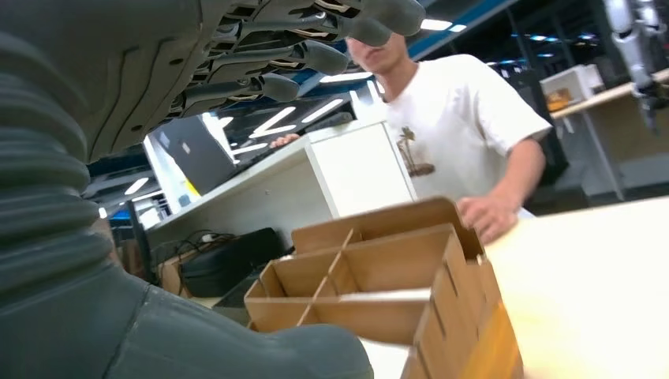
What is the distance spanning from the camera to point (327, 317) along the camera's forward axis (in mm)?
230

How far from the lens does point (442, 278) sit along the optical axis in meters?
0.179
